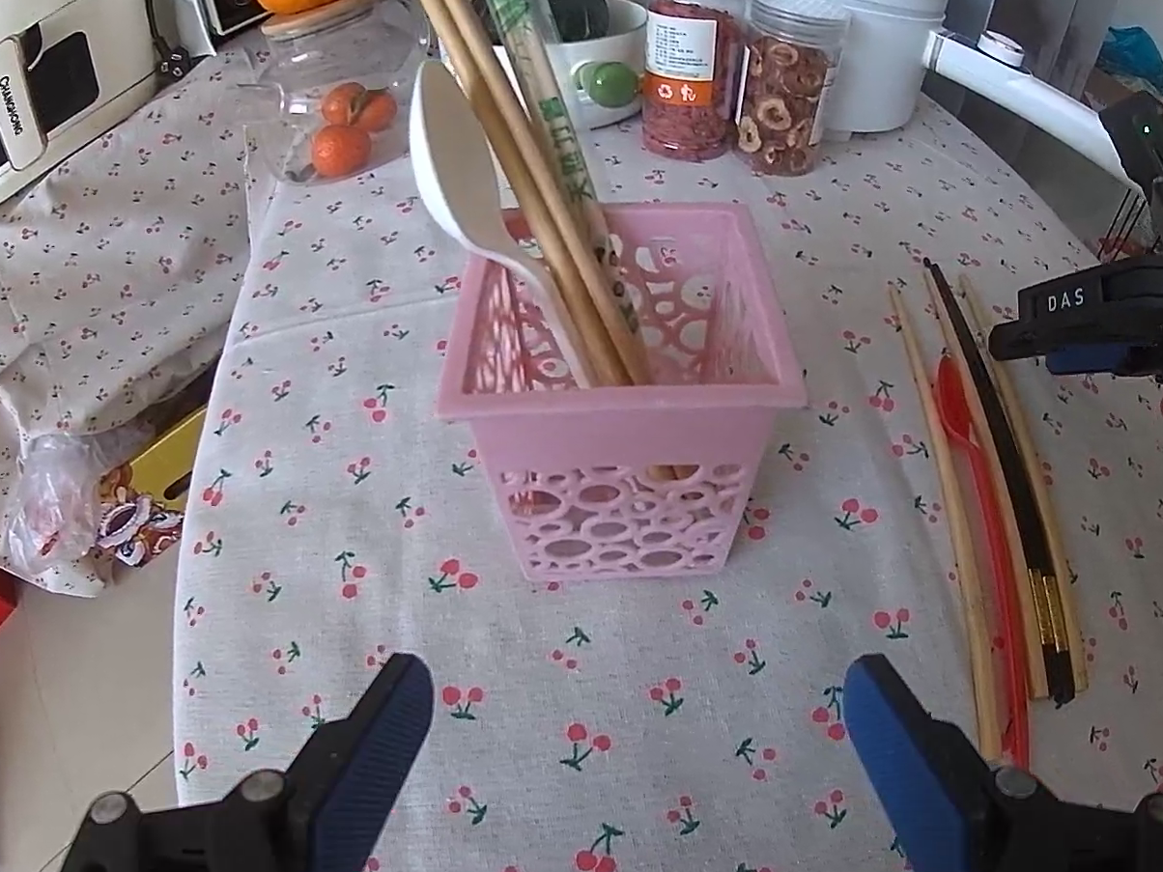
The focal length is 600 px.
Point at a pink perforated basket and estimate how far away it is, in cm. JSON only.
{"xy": [629, 439], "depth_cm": 13.0}
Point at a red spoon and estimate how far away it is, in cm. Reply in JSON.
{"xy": [977, 478], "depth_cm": 21.8}
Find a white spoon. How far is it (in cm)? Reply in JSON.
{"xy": [460, 179], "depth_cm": 12.0}
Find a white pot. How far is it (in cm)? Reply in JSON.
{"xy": [891, 51], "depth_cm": 28.5}
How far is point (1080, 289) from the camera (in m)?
0.154
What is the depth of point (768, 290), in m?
0.133
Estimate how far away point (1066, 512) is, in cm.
21.8
